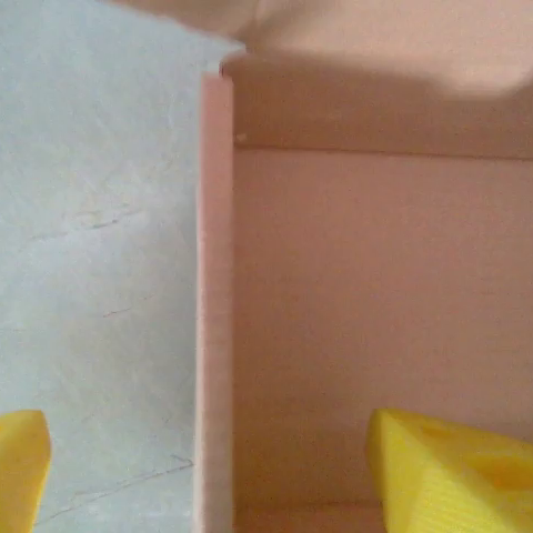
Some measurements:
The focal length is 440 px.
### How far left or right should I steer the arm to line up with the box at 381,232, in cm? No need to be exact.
5 cm right.

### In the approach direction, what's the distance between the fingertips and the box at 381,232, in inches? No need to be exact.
2 in.

